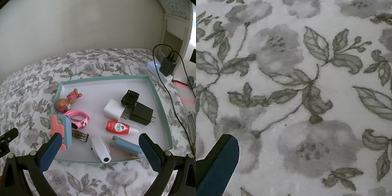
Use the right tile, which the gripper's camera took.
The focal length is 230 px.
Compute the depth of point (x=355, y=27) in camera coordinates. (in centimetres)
26.4 cm
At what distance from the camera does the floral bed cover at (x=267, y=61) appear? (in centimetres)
26.1 cm
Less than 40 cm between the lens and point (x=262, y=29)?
yes
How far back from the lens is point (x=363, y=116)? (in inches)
8.7 in
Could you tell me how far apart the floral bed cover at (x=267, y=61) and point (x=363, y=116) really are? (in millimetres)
125 mm
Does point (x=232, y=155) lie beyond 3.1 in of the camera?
yes
